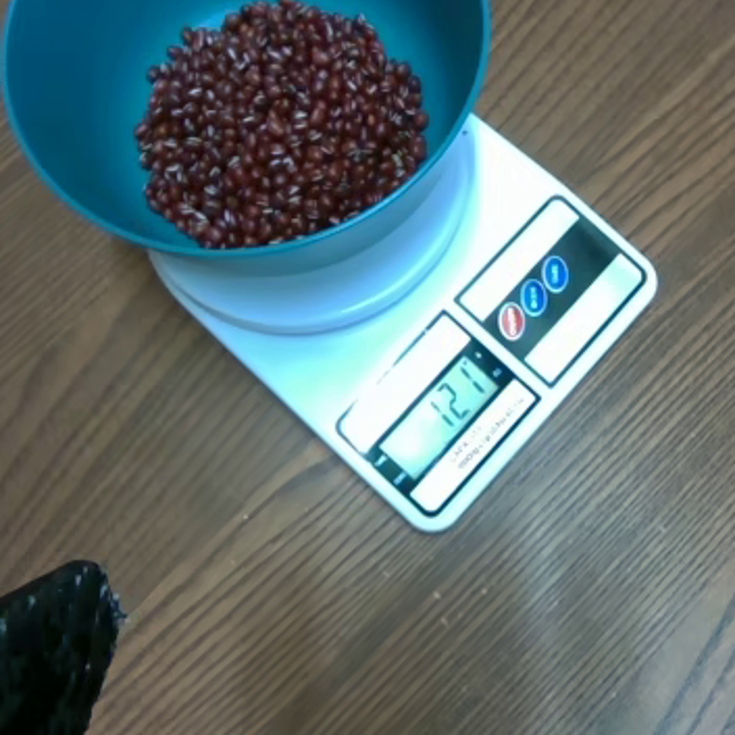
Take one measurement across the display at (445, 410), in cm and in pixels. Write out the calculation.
True span ≈ 5.1 cm
Opposite edges: (396, 464), (480, 372)
Apparent span = sqrt((480 - 396)^2 + (464 - 372)^2) = 125 px
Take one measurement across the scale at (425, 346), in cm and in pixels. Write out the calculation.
True span ≈ 14.9 cm
Opposite edges: (286, 405), (524, 157)
Apparent span = sqrt((524 - 286)^2 + (405 - 157)^2) = 344 px
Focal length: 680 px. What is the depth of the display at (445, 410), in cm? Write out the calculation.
Distance from the camera = focal length * true span / apparent span = 680 * 5.1 / 125 = 27.7 cm
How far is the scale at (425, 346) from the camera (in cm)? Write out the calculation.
Distance from the camera = focal length * true span / apparent span = 680 * 14.9 / 344 = 29.5 cm
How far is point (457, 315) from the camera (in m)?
0.285
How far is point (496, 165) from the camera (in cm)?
30.0
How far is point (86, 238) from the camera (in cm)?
32.1
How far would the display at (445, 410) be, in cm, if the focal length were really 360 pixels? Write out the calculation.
Distance from the camera = focal length * true span / apparent span = 360 * 5.1 / 125 = 14.7 cm
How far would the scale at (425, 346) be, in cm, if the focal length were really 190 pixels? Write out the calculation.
Distance from the camera = focal length * true span / apparent span = 190 * 14.9 / 344 = 8.2 cm
